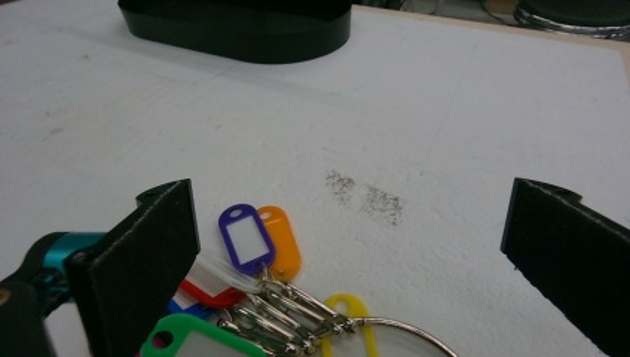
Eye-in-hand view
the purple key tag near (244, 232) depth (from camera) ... 16.9 cm
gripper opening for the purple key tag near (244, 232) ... 2.1 cm
